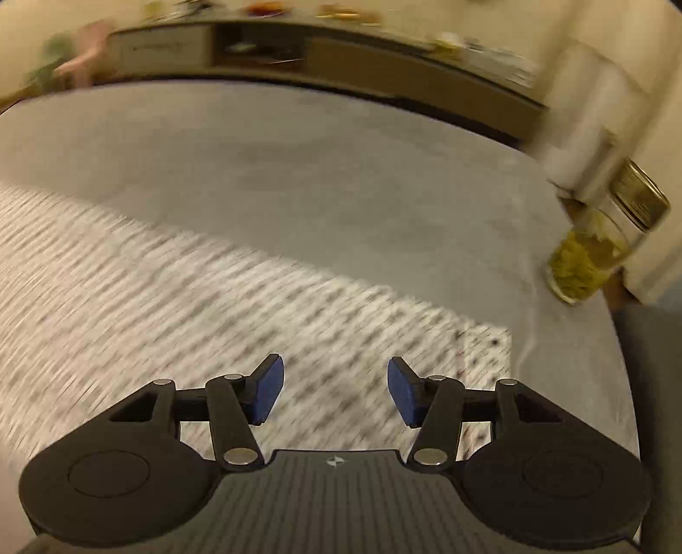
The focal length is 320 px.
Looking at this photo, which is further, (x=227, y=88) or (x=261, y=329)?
(x=227, y=88)

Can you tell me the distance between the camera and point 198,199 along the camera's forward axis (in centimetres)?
22.7

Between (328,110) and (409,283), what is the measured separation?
0.832ft

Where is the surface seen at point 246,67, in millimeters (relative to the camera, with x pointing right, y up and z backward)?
(-434, 982, -1228)

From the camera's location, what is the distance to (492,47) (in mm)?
1217

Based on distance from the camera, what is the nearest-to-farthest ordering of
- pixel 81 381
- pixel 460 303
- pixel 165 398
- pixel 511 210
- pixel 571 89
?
pixel 165 398
pixel 81 381
pixel 460 303
pixel 511 210
pixel 571 89

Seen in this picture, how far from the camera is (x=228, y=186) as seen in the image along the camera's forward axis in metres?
0.240

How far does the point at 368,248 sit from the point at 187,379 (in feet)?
0.469

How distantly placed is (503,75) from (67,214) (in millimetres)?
1658

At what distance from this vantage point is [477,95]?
121.0 centimetres

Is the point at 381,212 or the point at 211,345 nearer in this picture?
the point at 211,345

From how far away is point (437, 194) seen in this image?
0.275 m

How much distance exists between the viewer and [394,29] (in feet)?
3.876

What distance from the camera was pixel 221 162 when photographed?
0.850 feet

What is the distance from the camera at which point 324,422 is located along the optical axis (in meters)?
0.148

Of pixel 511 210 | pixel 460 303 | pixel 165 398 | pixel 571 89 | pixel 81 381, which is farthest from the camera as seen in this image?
pixel 571 89

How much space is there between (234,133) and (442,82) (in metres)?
1.290

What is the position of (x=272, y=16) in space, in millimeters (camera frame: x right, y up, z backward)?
(-306, 1182, -1082)

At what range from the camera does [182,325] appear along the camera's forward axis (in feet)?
0.542

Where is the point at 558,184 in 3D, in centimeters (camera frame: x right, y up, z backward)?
(114.5, 50.1, -137.4)

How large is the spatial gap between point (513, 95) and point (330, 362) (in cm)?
156.9

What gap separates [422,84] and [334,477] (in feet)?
5.000

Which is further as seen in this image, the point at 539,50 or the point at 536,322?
the point at 539,50
